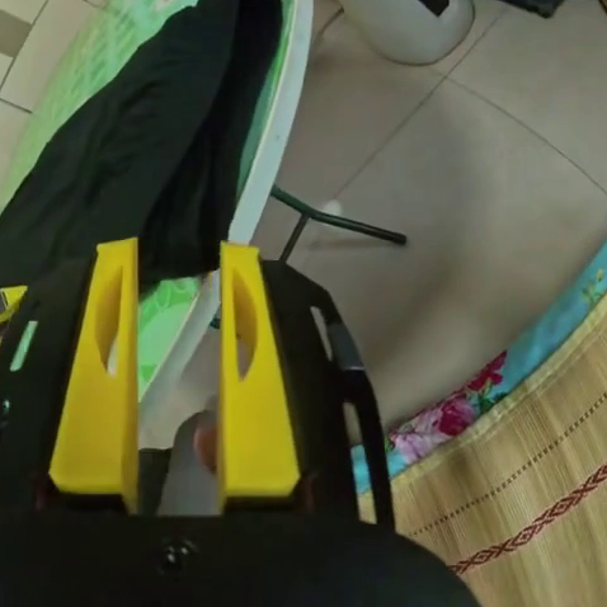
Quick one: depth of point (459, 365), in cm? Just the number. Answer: 93.9
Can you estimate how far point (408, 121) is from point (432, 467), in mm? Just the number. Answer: 1113
